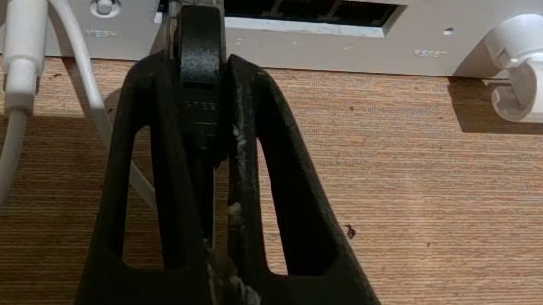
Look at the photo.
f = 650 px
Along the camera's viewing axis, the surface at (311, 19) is 16 centimetres out.
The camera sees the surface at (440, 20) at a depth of 16 centimetres.
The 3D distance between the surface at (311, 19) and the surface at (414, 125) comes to 4 centimetres.
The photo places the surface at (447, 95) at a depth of 18 centimetres.
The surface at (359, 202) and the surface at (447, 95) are 4 centimetres apart.
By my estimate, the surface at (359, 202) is 16 centimetres from the camera.
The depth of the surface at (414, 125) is 17 centimetres.
